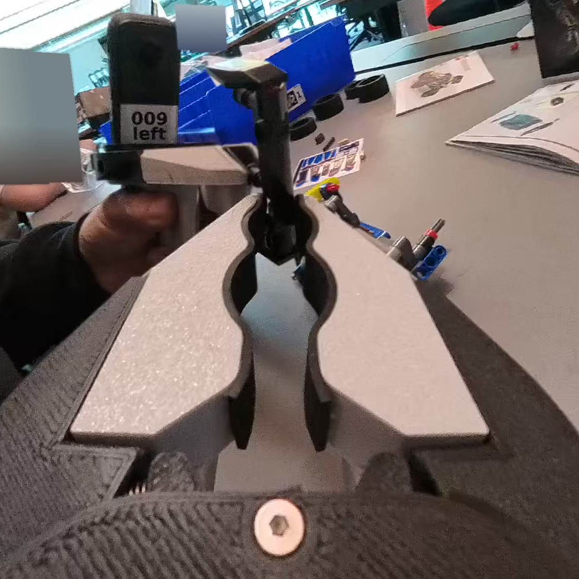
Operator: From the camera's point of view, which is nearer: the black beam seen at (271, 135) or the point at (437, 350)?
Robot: Pretty sure it's the point at (437, 350).
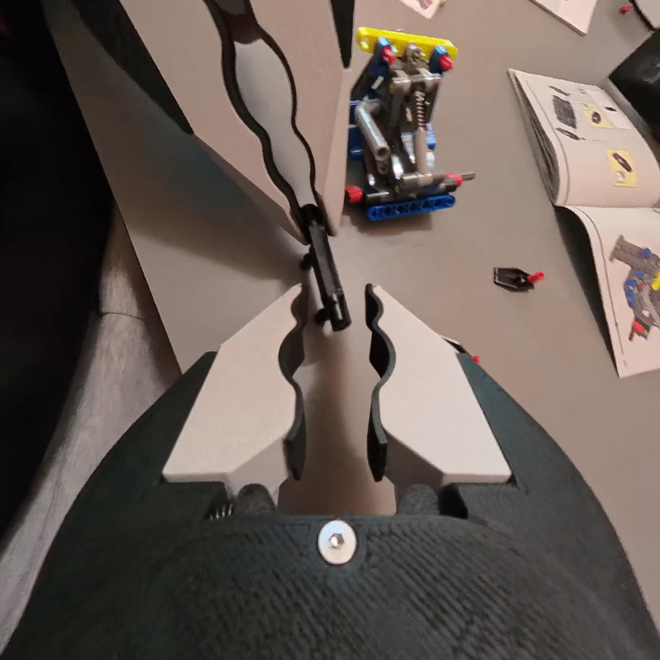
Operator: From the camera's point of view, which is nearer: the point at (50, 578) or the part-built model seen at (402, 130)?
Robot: Pretty sure it's the point at (50, 578).
